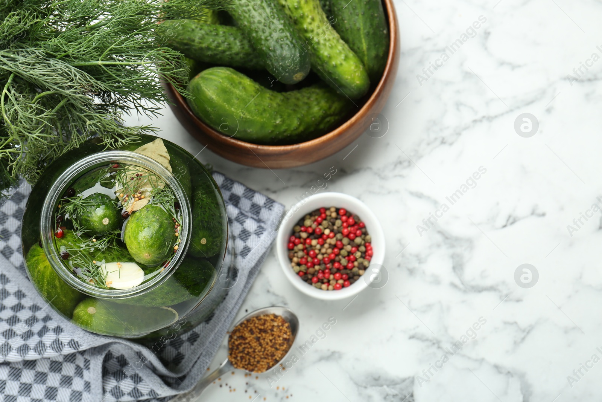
From the camera, how far is the garlic clove @ (122, 275)? I need it in mm.
383

From the camera, how far is the green cucumber @ (264, 108)? I need it in mm.
476

From the camera, how far is the pickling jar with cucumbers @ (128, 239)? I need it in mm.
375

From the camera, how far is the glass jar rim @ (61, 189)? I need it in mm.
385

